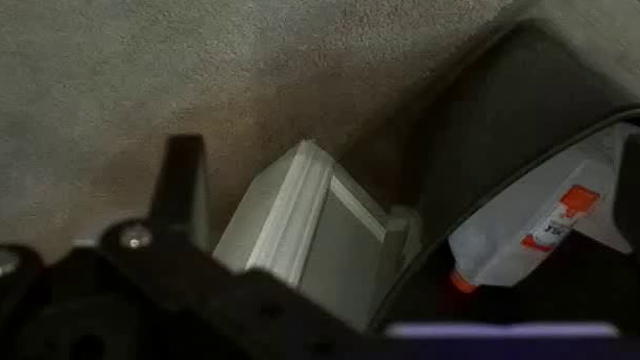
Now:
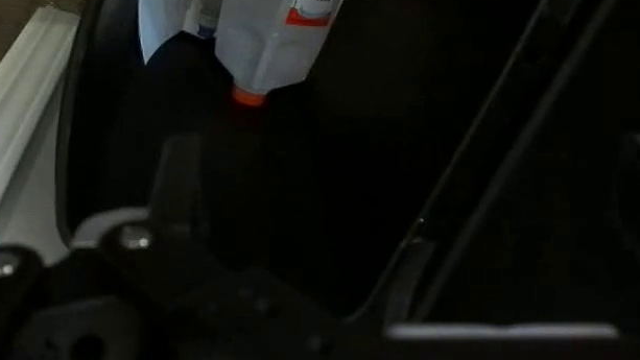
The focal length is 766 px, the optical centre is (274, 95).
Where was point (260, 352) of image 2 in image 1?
on the gripper
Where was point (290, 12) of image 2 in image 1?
[527, 236]
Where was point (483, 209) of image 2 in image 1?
out of view
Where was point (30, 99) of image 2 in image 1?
[301, 232]
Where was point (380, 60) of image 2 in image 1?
[597, 309]
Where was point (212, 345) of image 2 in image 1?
on the gripper
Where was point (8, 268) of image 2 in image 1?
on the gripper
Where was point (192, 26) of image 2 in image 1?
hidden
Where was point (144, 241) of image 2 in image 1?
on the gripper
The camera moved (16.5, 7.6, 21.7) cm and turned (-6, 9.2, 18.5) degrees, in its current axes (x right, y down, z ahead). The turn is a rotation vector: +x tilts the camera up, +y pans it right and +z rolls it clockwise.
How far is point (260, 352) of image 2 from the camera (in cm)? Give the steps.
In image 1: it moves with the camera, so can't triangulate
Depth ~ 8.5 cm
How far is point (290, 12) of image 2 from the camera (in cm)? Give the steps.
In image 1: (527, 236)
Lens distortion: small
Corrected for the turn = (527, 236) rotated by (6, -9.2, -18.5) degrees = (414, 88)
Parallax in x = 414 - 290 = 124 px
Pixels from centre = 414 - 274 = 140 px
Depth = (focal length * move right - pixels from centre * move ahead) / parallax = (766 * 16.5 - 140 * 21.7) / 124 = (12639 - 3038) / 124 = 9601 / 124 = 77.4 cm
